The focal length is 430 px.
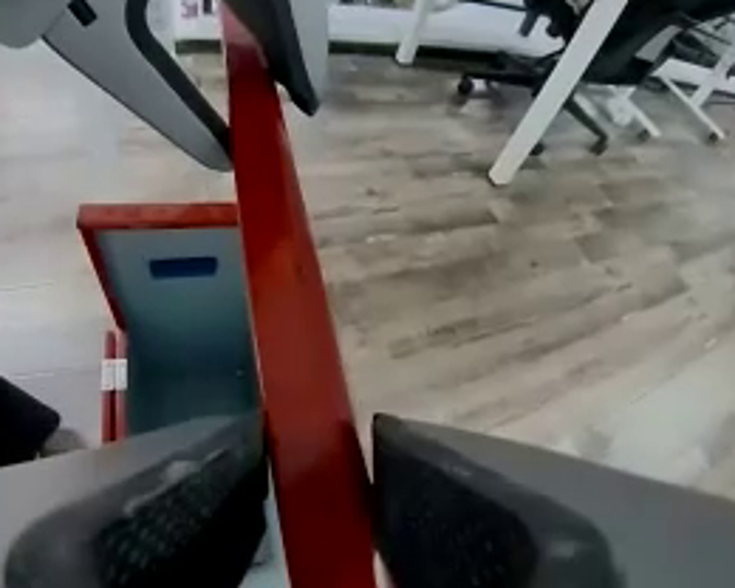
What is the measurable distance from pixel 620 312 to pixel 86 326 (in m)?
1.383

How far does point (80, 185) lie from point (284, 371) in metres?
1.085

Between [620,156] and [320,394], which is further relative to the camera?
[620,156]

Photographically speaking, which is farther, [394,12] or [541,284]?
[394,12]

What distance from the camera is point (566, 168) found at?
1513 mm

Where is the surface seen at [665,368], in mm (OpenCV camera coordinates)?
(860, 242, 1146)

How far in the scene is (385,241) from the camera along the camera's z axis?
42.84 inches

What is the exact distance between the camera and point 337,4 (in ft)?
5.175

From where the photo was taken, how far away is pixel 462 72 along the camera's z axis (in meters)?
1.686

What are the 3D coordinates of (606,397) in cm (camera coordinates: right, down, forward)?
(60.3, 27.5, 104.2)

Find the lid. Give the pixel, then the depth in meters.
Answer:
(286,301), 0.132 meters

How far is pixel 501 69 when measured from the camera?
1.720 metres

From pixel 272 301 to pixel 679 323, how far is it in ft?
5.054

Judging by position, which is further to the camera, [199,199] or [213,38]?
[213,38]

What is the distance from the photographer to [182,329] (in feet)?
1.791

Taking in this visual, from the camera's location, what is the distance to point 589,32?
0.888 metres

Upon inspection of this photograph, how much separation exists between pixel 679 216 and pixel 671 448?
3.470 feet

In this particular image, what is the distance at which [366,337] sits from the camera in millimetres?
945
